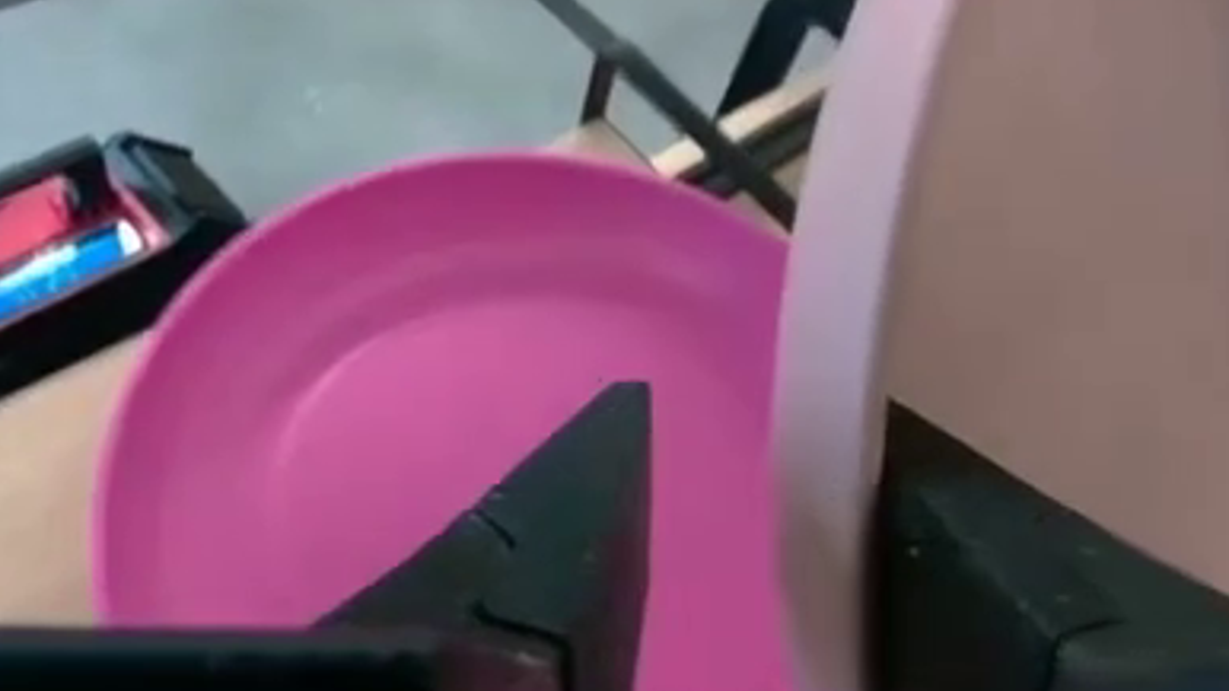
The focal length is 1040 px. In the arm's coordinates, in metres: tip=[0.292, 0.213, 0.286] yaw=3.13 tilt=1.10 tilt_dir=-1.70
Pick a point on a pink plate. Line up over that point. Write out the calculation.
Pink plate: pixel (415, 320)
Spot straight below the gripper: (754, 431)
Gap right in the picture: about -0.046 m
Gap up in the picture: about 0.113 m
Picture right, in the arm's axes = (cos(yaw), sin(yaw)) = (cos(3.13), sin(3.13)) = (-1.000, 0.012)
Picture up, in the arm's axes = (-sin(yaw), cos(yaw)) = (-0.012, -1.000)
Move = gap right * picture right + gap up * picture up = -0.046 * (-1.000, 0.012) + 0.113 * (-0.012, -1.000) = (0.045, -0.114) m
Goal = tip + move = (0.292, 0.213) + (0.045, -0.114) = (0.337, 0.099) m
Length of the move = sqrt(0.045^2 + (-0.114)^2) = 0.123 m
Already lined up (within 0.02 m)? 0.123 >= 0.02, so no
